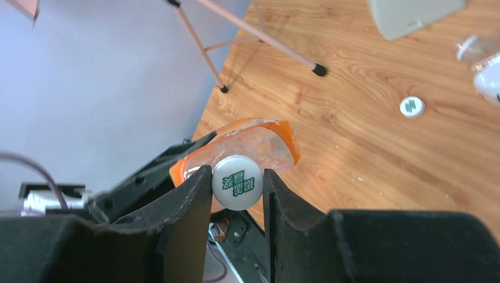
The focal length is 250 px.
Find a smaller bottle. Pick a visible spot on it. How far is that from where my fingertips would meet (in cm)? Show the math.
Where the fingertips would meet: pixel (237, 170), depth ≈ 14.9 cm
Smaller bottle: pixel (478, 50), depth ≈ 30.4 cm
Forward = object depth - fingertip depth = 30.4 - 14.9 = 15.5 cm
Right of the fingertips ≈ 28.6 cm
Down from the fingertips ≈ -12.7 cm
Total distance = sqrt(forward^2 + right^2 + down^2) = sqrt(15.5^2 + 28.6^2 + (-12.7)^2) = 34.9 cm
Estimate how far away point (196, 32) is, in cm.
69.8
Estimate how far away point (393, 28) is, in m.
0.39
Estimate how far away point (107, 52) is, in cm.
60.7
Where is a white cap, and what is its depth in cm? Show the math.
Position in the image: (236, 176)
Edges: (237, 155), (237, 210)
Span in pixels = 210 - 155 = 55 px
Real span ≈ 3.2 cm
Depth = focal length * real span / span in pixels = 250 * 3.2 / 55 = 14.5 cm
